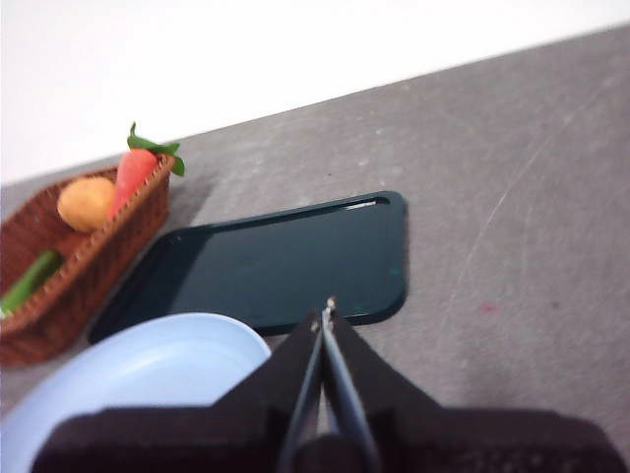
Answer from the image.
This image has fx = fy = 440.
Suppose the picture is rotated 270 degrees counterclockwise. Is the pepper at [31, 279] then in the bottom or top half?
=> top
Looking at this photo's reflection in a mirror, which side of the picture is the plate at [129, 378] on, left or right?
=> right
